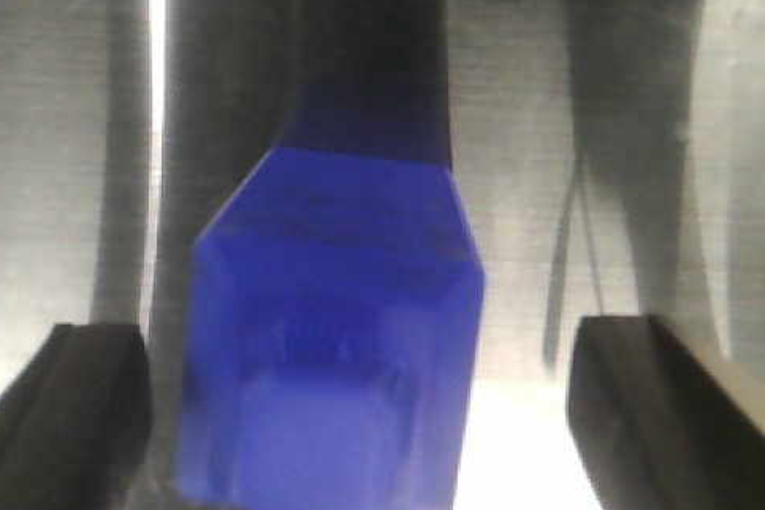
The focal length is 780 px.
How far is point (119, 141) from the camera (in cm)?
18.9
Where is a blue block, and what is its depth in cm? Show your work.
Pixel: (336, 303)
Edges: (190, 326), (472, 360)
Apparent size = √((472 − 190)² + (360 − 326)²) = 284 px
Actual size ≈ 4.1 cm
Distance from the camera = focal length × actual size ÷ apparent size = 780 × 4.1 ÷ 284 = 11.3 cm
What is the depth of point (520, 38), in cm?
17.9
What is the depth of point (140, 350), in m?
0.108
